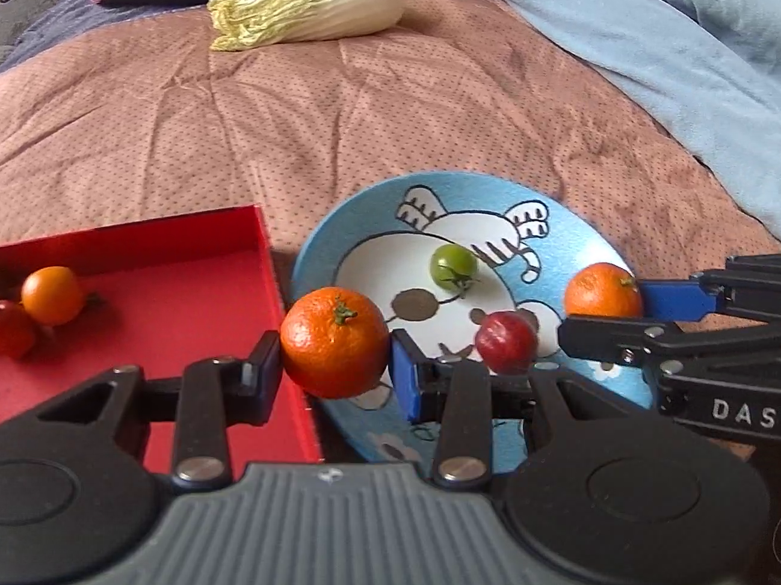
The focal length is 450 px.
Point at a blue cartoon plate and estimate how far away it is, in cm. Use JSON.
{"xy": [555, 217], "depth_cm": 26.4}
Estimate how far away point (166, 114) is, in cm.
35.0
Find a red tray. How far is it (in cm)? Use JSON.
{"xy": [182, 295], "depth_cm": 23.3}
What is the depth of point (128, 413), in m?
0.077
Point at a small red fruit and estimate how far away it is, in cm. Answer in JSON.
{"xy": [504, 341], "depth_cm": 19.7}
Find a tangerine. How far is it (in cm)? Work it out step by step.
Pixel: (333, 341)
Endpoints: (326, 287), (345, 398)
Span in pixels = √((345 − 326)² + (398 − 287)²) = 113 px
True span ≈ 3.7 cm
Distance from the camera = focal length × true span / span in pixels = 450 × 3.7 / 113 = 14.7 cm
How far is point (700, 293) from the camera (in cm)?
14.2
